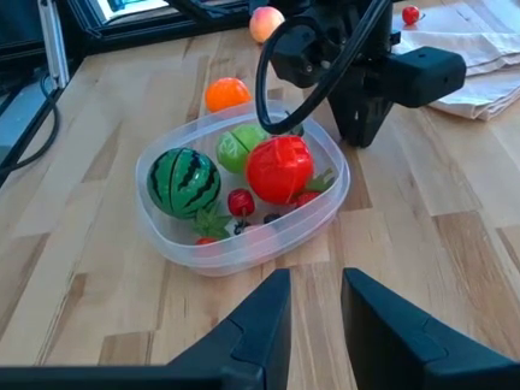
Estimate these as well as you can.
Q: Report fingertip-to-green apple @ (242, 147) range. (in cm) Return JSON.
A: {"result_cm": 24.7}
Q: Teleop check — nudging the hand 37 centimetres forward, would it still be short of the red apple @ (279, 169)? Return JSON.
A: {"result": false}
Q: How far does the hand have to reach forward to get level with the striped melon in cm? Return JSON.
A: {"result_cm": 19.9}
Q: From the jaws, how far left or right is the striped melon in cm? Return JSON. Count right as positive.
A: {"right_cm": -8.9}
